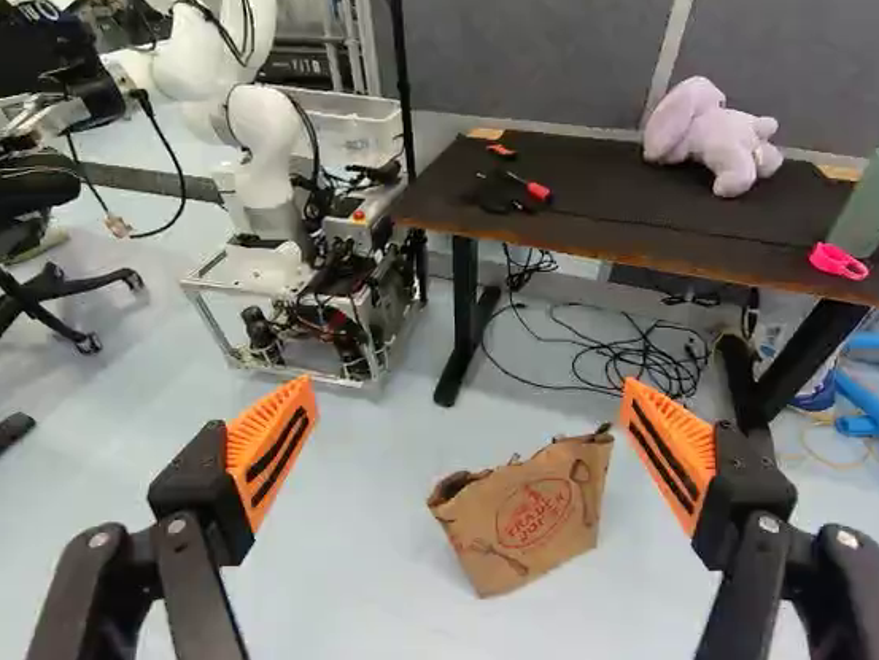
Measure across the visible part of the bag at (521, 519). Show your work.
Physical size ≈ 33.3 cm
Edge pixels: (451, 544), (603, 491)
Apparent size = √((603 − 451)² + (544 − 491)²) = 161 px
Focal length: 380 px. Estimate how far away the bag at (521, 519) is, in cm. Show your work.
Distance = focal length × physical size ÷ apparent size = 380 × 33.3 ÷ 161 = 78.6 cm
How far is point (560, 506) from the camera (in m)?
0.794
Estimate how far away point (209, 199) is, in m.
2.250
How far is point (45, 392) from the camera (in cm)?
119.9
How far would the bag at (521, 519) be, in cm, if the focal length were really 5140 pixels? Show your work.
Distance = focal length × physical size ÷ apparent size = 5140 × 33.3 ÷ 161 = 1063.1 cm
